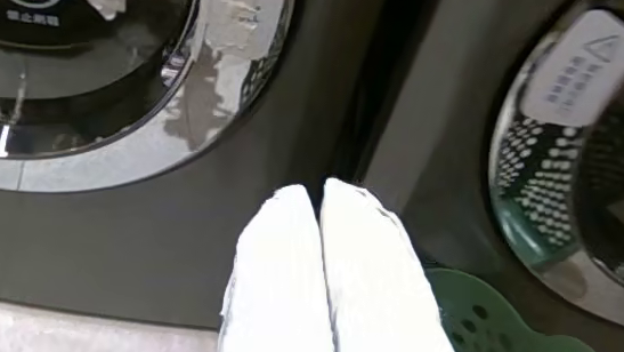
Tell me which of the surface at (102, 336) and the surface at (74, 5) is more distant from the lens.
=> The surface at (102, 336).
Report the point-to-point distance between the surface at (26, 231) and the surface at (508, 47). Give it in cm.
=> About 56.4cm.
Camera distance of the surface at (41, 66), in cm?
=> About 62.9cm.
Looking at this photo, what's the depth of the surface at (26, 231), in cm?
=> About 82.5cm.
